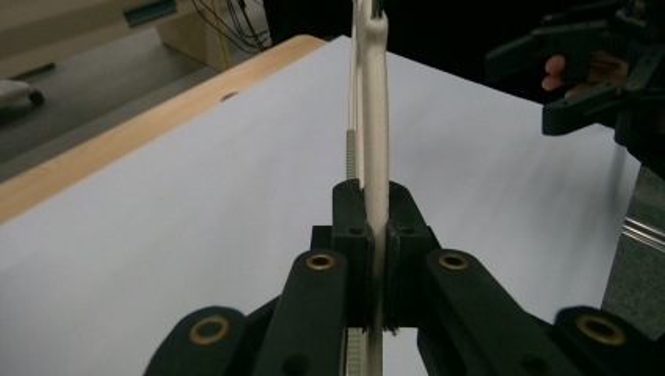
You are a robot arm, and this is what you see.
lens-to-spot at x=334, y=148 distance (centimeters): 42.6
foreground pick, the spot at x=46, y=46 vs the spot at x=168, y=65: spot at x=46, y=46
the spot at x=391, y=154 depth from viewpoint (centimeters): 41.9
farther one between the spot at x=370, y=361 and the spot at x=482, y=238: spot at x=482, y=238
